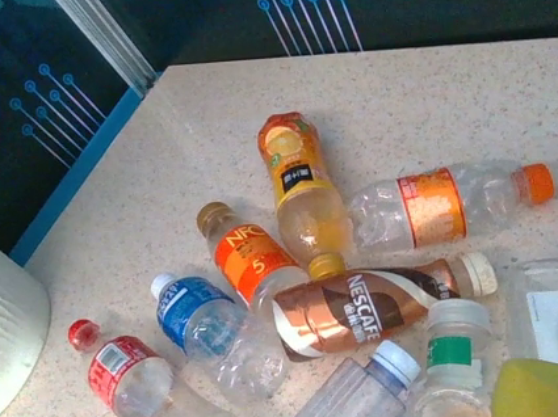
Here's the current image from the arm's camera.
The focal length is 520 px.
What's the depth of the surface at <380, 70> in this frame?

I'd estimate 61 cm.

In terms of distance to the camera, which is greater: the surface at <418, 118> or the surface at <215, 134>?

The surface at <215, 134>, it's more distant.

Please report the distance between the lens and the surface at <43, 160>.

The surface at <43, 160> sits about 79 cm away.

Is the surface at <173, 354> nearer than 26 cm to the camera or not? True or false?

false

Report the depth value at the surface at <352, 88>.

Roughly 61 cm.

